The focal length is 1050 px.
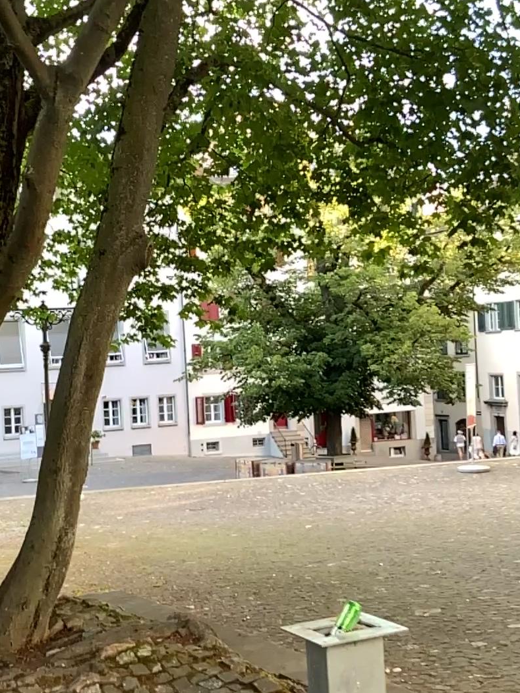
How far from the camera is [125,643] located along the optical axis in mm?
4961

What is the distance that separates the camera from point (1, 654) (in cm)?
480

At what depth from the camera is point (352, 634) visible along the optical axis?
4.00 m

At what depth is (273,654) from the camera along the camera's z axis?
16.0 ft
